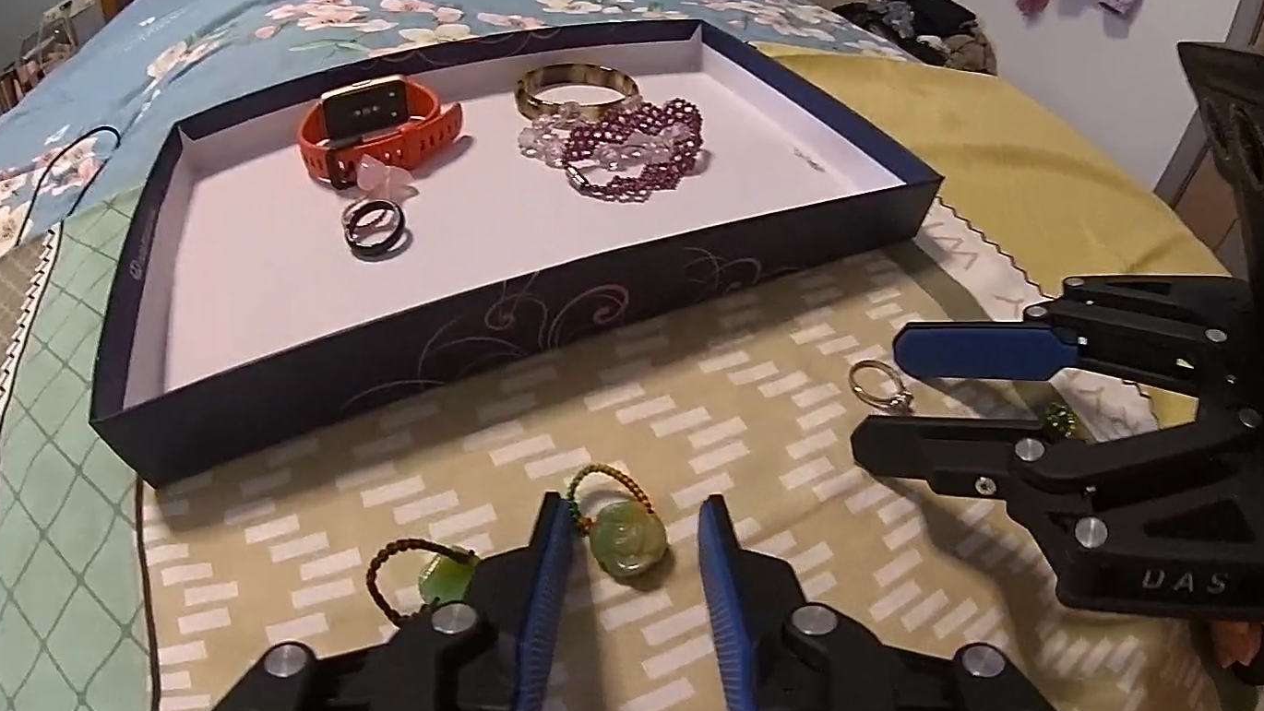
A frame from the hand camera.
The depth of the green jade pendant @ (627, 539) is 12 centimeters.
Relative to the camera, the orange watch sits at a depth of 23 centimeters.
